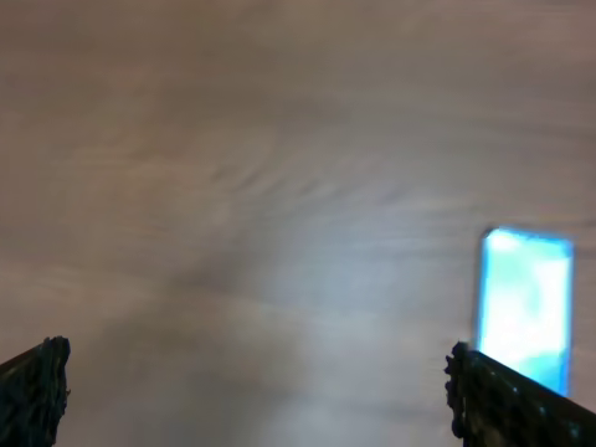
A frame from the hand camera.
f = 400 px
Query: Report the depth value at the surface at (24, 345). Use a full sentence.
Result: The depth of the surface at (24, 345) is 34.3 cm.
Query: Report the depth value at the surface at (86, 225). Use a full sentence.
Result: The depth of the surface at (86, 225) is 37.0 cm.
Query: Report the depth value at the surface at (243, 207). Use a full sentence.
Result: The depth of the surface at (243, 207) is 38.4 cm.
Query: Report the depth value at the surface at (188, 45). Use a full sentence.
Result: The depth of the surface at (188, 45) is 41.8 cm.
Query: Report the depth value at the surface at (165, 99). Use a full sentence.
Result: The depth of the surface at (165, 99) is 40.3 cm.
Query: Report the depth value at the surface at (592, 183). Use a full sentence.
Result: The depth of the surface at (592, 183) is 41.4 cm.
